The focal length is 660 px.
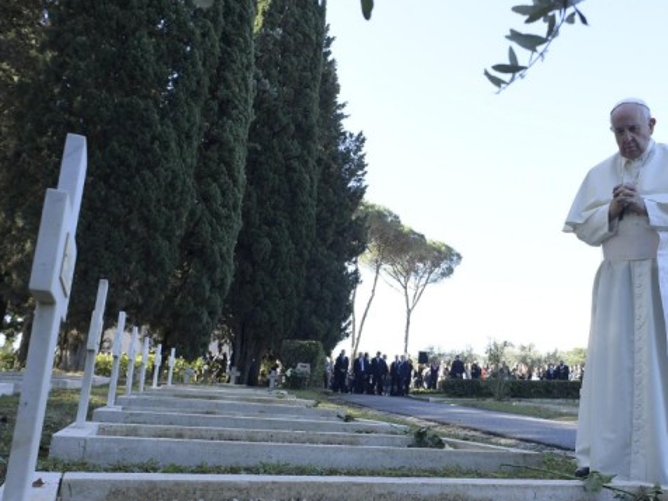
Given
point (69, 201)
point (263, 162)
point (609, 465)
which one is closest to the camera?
point (69, 201)

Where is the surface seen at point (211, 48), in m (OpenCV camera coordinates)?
(-2.62, -4.40, 15.24)

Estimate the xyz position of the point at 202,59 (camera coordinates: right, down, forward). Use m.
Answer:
(-2.76, -4.10, 15.06)

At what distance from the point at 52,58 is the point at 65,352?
770 centimetres

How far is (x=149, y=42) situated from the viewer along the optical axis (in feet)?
45.9

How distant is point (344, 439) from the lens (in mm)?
4447

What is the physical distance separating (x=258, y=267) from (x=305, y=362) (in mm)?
3124

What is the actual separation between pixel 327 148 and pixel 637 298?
2125 centimetres

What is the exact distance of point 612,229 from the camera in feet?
12.3

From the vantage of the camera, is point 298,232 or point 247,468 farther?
point 298,232

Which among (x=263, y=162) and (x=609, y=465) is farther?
(x=263, y=162)

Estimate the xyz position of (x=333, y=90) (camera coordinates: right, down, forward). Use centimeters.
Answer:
(5, -583, 2482)

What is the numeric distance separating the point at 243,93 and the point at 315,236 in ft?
23.3

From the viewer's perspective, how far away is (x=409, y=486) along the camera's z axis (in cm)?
258

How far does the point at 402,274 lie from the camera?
42610 mm

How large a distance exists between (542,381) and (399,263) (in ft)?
57.3

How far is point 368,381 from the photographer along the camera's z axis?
2581 centimetres

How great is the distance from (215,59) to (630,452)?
45.4 ft

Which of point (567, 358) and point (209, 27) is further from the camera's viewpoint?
point (567, 358)

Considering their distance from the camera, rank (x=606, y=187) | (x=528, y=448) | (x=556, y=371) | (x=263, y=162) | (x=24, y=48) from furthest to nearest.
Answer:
1. (x=556, y=371)
2. (x=263, y=162)
3. (x=24, y=48)
4. (x=528, y=448)
5. (x=606, y=187)

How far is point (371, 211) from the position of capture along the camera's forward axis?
129 ft

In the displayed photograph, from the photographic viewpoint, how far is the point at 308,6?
21365 mm

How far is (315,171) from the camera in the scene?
21.4m
